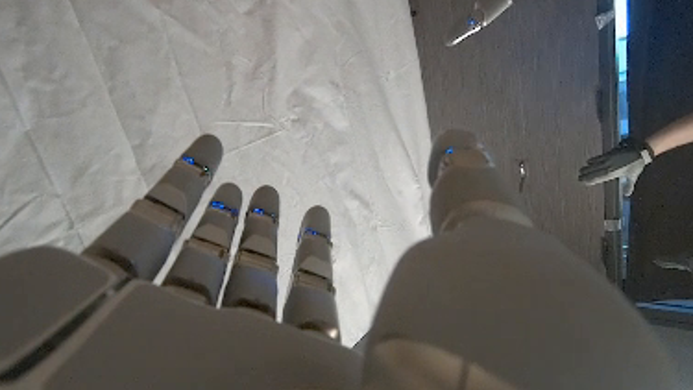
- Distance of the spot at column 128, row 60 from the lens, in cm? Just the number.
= 57
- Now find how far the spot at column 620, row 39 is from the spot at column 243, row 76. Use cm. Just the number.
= 172
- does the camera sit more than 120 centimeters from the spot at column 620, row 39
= Yes
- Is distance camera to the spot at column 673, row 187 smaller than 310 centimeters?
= Yes
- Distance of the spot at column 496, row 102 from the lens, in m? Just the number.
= 1.96
